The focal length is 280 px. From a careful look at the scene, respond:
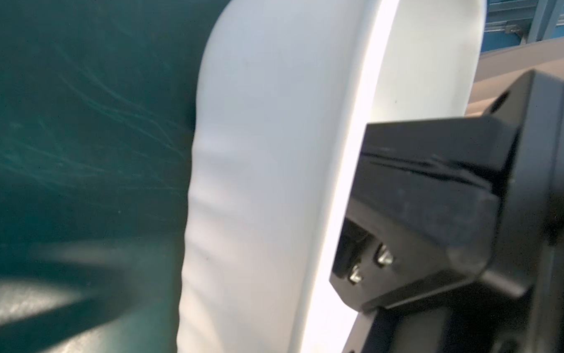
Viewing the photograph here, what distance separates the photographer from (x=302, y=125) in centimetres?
6.4

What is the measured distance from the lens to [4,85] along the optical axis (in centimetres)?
5.7

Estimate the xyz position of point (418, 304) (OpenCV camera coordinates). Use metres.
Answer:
(0.038, 0.035, 0.084)

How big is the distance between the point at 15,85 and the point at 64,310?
0.063 metres

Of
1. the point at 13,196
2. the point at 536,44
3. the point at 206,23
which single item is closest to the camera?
the point at 13,196

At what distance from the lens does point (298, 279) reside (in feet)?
0.206

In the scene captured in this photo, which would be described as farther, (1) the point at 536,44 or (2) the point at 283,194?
(1) the point at 536,44

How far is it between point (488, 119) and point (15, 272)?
0.138 metres

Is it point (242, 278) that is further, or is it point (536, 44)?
point (536, 44)

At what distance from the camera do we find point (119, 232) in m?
0.087

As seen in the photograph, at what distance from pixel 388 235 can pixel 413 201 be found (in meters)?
0.011

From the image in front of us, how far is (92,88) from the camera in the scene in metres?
0.074

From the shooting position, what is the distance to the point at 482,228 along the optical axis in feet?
0.254

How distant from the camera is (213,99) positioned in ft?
0.294

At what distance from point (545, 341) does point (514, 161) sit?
0.041 metres

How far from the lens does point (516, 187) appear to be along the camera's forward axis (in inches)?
3.25

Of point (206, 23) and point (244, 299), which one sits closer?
point (244, 299)

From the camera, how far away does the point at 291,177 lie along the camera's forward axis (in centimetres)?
6.5

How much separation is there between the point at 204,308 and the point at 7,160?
6.9 centimetres

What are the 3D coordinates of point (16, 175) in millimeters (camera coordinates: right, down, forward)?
(-68, -1, 61)

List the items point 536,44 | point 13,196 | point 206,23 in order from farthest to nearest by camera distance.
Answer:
point 536,44, point 206,23, point 13,196

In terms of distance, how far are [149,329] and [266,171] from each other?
0.088 m

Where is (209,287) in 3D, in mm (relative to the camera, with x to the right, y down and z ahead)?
(-24, 35, 87)
